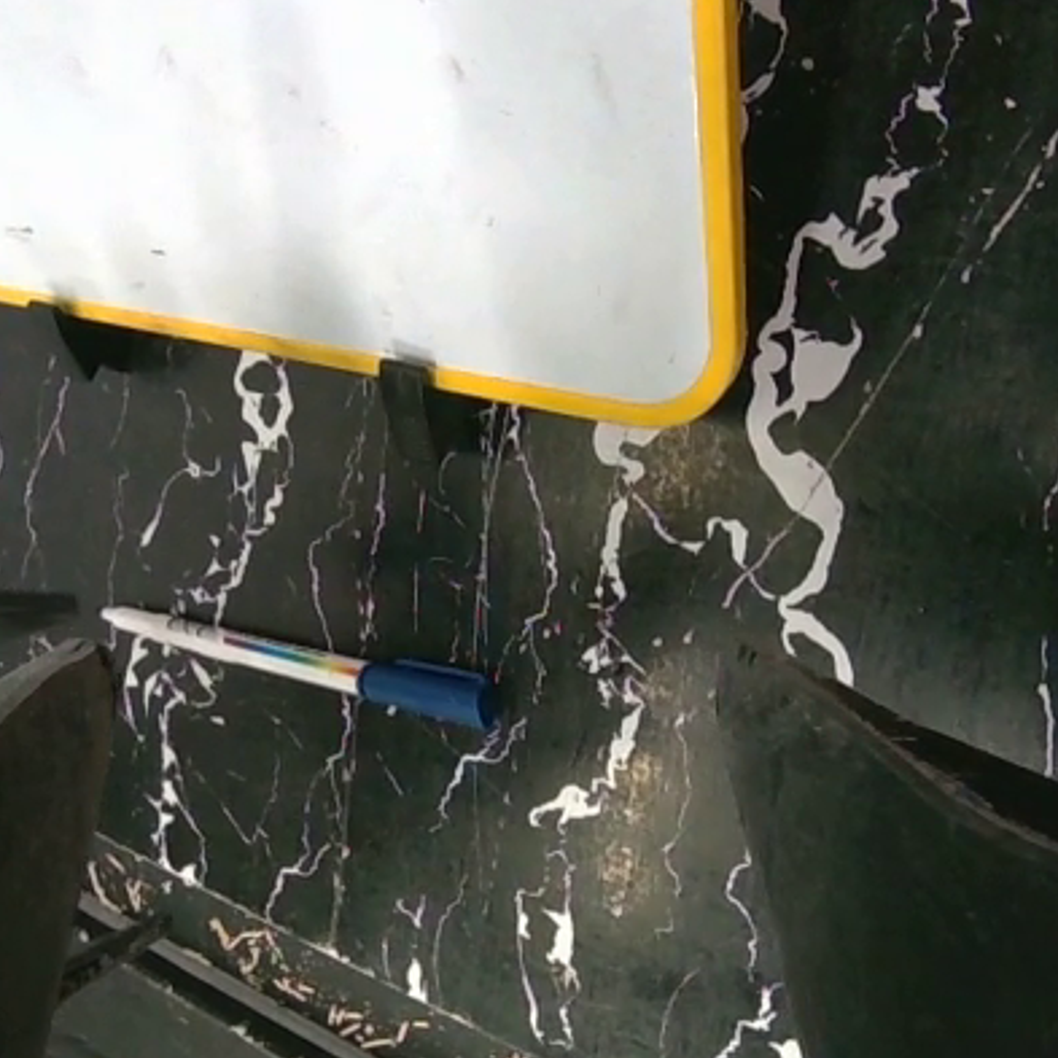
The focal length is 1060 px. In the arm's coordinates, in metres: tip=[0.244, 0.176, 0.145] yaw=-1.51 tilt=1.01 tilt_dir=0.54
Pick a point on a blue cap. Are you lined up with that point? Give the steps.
Blue cap: at (407, 685)
Where the gripper would land, going straight down: (744, 600)
Offset right in the picture: about -0.095 m
Offset up in the picture: about -0.027 m
Picture right, in the arm's axes = (cos(yaw), sin(yaw)) = (cos(-1.51), sin(-1.51)) = (0.061, -0.998)
Picture up, in the arm's axes = (-sin(yaw), cos(yaw)) = (0.998, 0.061)
Move = offset right * picture right + offset up * picture up = -0.095 * (0.061, -0.998) + (-0.027) * (0.998, 0.061) = (-0.033, 0.093) m
Target = tip + move = (0.244, 0.176) + (-0.033, 0.093) = (0.211, 0.269) m
Distance to move = sqrt((-0.033)^2 + 0.093^2) = 0.099 m
Lined up (within 0.02 m)? 0.099 >= 0.02, so no
